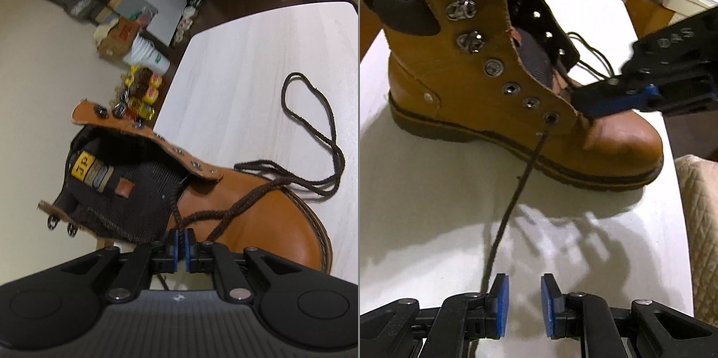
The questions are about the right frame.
Prompt: Guess how far the boot at pixel x=481, y=74 is from the lens. Round it.
Response: Approximately 19 cm.

Prompt: Would you say the spot at x=441, y=71 or the white table at pixel x=380, y=223 is farther from the camera?
Response: The white table at pixel x=380, y=223.

Prompt: I'm trying to figure out if the spot at x=570, y=319 or the spot at x=631, y=17 is closer to the camera. Which?
Response: The spot at x=570, y=319.

Prompt: Which one is closer to the lens, the spot at x=548, y=113 or the spot at x=702, y=48, in this image?
Response: The spot at x=702, y=48.

Prompt: How far does the camera sit from the spot at x=490, y=151? Round it.
Response: Approximately 30 cm.

Prompt: How much distance separates the camera from the spot at x=435, y=70? Round it.
Response: Approximately 19 cm.

Prompt: Not the pixel distance, the real one: how far is the white table at pixel x=380, y=223 from the boot at pixel x=481, y=74? Round it.
Response: Approximately 16 cm.

